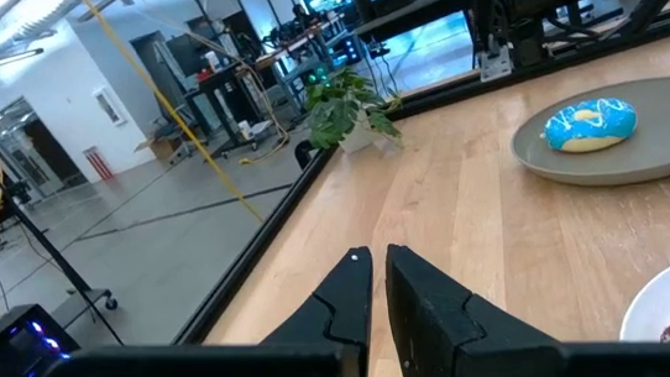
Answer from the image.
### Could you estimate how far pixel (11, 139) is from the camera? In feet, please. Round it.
16

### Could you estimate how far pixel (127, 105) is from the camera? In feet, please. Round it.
17

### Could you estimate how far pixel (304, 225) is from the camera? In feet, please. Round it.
2

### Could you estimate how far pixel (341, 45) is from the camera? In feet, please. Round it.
14

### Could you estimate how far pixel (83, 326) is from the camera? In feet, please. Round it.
8

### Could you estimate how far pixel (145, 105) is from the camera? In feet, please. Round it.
17

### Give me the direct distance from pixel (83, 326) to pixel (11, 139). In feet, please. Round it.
12

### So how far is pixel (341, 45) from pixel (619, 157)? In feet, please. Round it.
14

